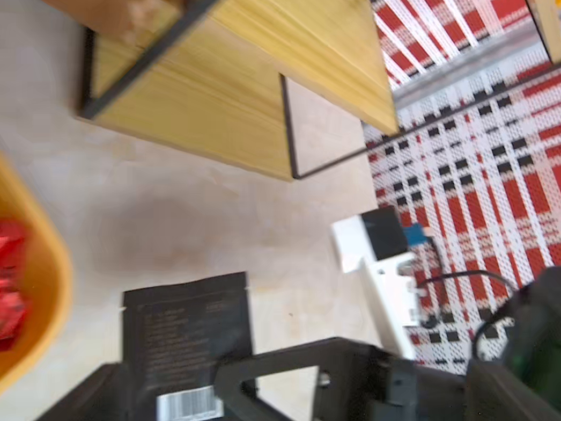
Operator: How far in front of the tool tip does the flat black barcode-labelled sachet sit along the gripper's axis, ignoring sideways offset? A rough figure will do. Reply in plain English.
Robot: The flat black barcode-labelled sachet lies ahead of the gripper tips, along the gripper axis, by 9 cm.
Operator: Should the jaws be shifted right to match up with the flat black barcode-labelled sachet? (yes/no)
Robot: no
